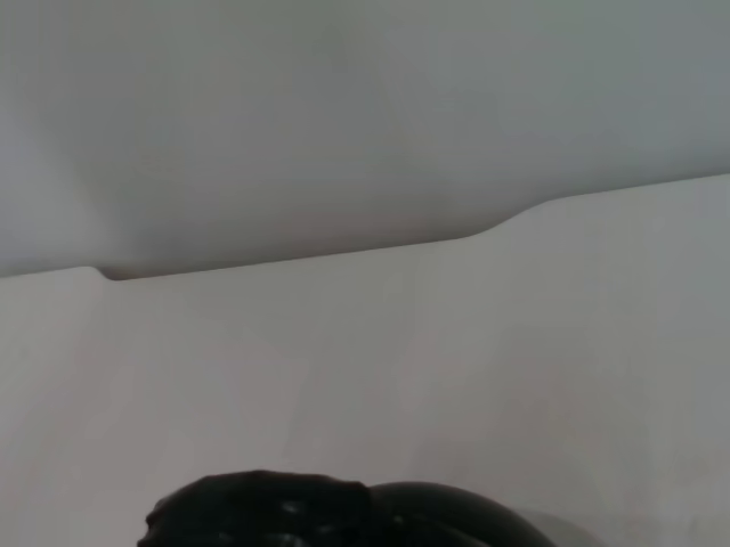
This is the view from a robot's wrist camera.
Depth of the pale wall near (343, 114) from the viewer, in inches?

Approximately 17.2 in.

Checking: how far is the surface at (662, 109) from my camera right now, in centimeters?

Approximately 38.1 cm.

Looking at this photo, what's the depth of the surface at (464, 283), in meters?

Approximately 0.413 m.

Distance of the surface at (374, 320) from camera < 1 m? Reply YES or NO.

YES.

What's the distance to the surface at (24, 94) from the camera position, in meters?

Approximately 0.499 m.

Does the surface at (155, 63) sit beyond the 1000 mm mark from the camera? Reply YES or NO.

NO.

